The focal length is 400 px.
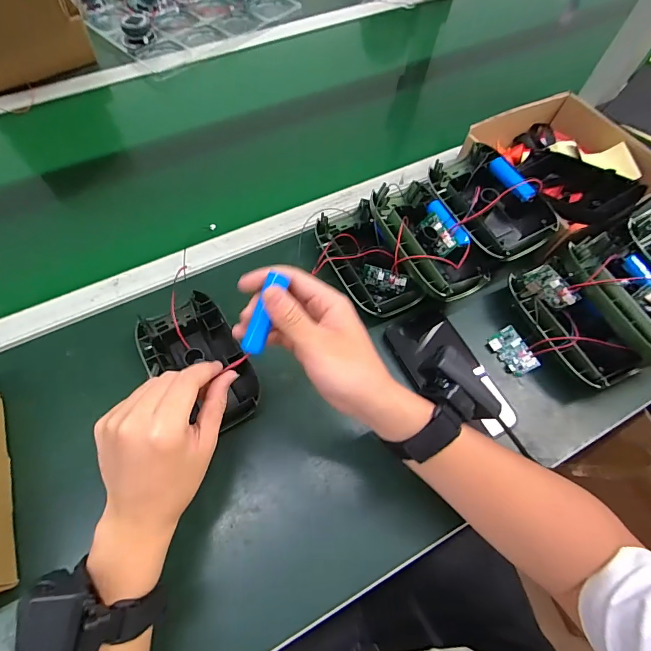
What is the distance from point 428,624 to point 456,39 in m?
1.17

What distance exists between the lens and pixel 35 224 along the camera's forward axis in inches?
29.84

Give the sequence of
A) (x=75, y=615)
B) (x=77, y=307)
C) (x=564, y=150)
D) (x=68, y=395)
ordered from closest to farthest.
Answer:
(x=75, y=615), (x=68, y=395), (x=77, y=307), (x=564, y=150)

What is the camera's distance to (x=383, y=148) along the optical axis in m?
1.15

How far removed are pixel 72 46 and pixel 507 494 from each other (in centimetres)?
88.7

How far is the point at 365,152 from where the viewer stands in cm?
113.5

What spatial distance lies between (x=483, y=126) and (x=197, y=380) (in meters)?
0.53

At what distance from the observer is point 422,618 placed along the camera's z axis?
476mm

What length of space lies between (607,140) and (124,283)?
0.69m

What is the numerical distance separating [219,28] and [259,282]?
2.421 ft

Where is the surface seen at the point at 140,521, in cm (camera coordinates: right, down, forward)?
(-12.9, 13.6, 26.3)

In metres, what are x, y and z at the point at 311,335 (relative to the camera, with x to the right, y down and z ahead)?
(-0.012, 0.008, 0.300)

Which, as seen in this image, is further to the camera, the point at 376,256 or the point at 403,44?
the point at 403,44

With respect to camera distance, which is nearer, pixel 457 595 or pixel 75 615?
pixel 75 615

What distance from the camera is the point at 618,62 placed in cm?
65.2

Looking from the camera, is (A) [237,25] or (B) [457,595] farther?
(A) [237,25]

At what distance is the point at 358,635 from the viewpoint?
468 mm

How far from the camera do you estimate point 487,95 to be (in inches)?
40.71

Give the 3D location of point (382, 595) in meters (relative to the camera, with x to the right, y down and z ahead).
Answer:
(0.070, 0.339, 0.490)

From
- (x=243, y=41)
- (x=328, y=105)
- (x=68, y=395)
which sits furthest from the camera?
(x=328, y=105)

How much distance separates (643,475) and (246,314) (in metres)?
0.71

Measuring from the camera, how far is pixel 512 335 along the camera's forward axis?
0.48m

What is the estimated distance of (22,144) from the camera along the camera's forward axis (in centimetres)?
70.8
